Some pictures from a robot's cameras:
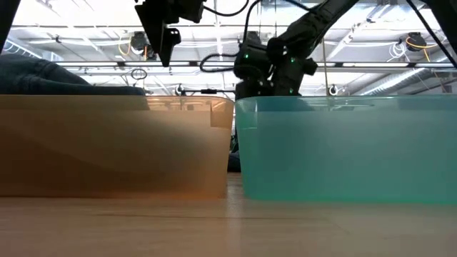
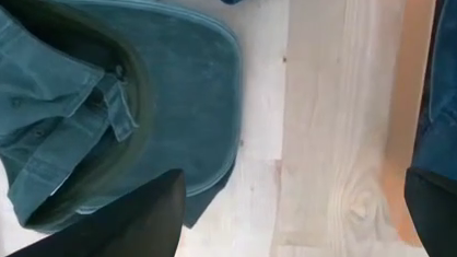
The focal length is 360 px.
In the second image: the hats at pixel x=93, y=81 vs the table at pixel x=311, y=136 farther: The table.
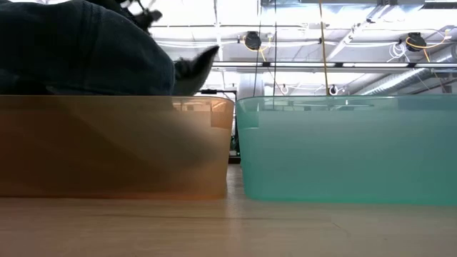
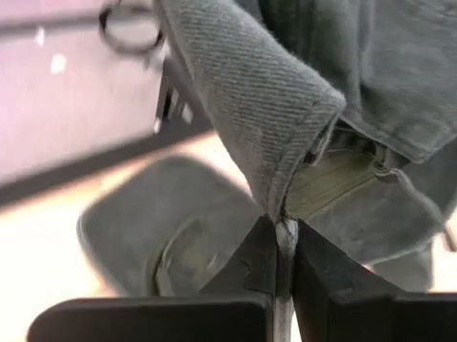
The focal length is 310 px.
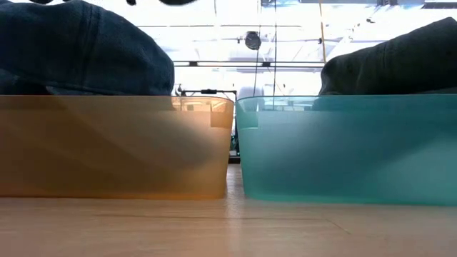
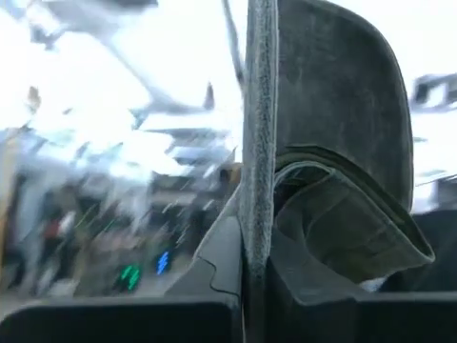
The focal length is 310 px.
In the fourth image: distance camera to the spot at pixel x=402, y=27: 138 mm.
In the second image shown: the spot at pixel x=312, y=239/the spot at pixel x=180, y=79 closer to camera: The spot at pixel x=180, y=79.
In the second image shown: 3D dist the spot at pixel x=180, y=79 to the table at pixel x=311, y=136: 126 mm.
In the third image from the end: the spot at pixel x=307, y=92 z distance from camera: 82 mm.
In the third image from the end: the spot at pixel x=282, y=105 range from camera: 84 mm.
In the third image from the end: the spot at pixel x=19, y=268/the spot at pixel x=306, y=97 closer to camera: The spot at pixel x=306, y=97.
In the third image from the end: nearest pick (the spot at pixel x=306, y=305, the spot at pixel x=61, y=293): The spot at pixel x=306, y=305.
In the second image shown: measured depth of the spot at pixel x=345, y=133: 313 mm.
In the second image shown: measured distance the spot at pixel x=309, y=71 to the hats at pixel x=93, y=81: 170 mm.
